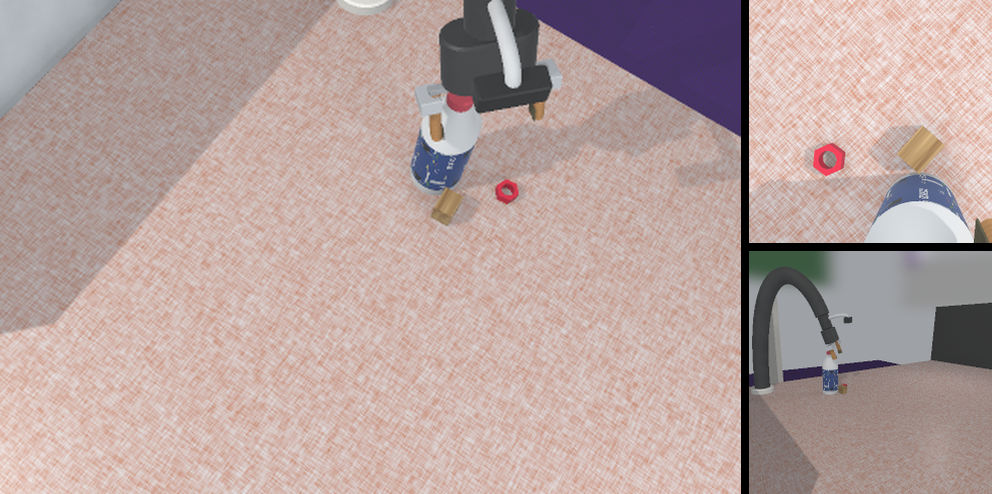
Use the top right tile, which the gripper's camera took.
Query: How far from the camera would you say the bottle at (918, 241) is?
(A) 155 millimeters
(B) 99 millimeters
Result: A
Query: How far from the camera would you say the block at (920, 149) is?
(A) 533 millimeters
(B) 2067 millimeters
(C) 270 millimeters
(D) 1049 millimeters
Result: C
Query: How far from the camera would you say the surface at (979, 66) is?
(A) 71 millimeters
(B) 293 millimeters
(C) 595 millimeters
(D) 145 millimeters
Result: B
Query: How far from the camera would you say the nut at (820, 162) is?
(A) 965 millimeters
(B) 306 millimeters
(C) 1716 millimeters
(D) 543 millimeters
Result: B
